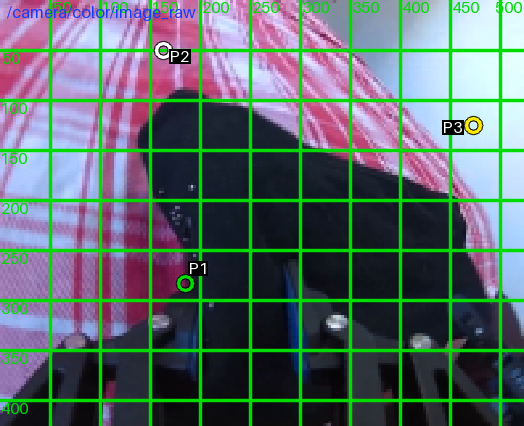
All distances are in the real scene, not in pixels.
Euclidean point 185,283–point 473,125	179.1cm.
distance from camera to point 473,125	126.6cm.
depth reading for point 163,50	23.7cm.
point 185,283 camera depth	13.9cm.
